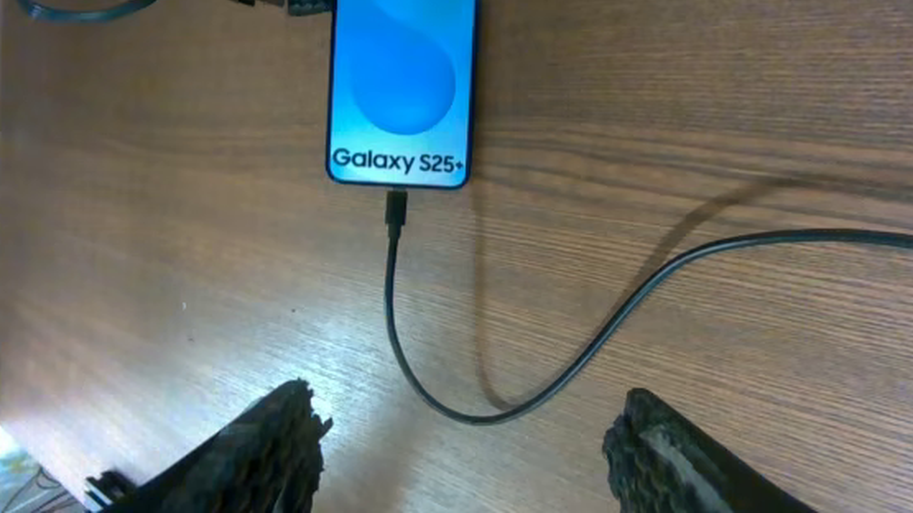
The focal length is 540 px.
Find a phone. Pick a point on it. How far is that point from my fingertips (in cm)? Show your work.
Where the fingertips would meet: at (469, 411), depth: about 9.5 cm
Phone: at (403, 20), depth: about 28.5 cm
Forward = object depth - fingertip depth = 28.5 - 9.5 = 19.0 cm
Right of the fingertips: about -3.6 cm
Down from the fingertips: about -13.9 cm
Straight-line distance = sqrt(forward^2 + right^2 + down^2) = sqrt(19.0^2 + (-3.6)^2 + (-13.9)^2) = 23.8 cm
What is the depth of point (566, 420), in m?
0.26
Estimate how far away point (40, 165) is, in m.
0.63
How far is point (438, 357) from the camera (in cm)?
30.7
